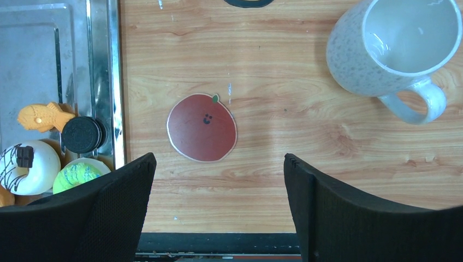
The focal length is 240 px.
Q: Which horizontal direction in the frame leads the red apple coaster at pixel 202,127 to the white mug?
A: Right
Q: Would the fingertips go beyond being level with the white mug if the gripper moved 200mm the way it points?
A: Yes
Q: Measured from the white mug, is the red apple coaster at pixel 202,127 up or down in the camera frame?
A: Down
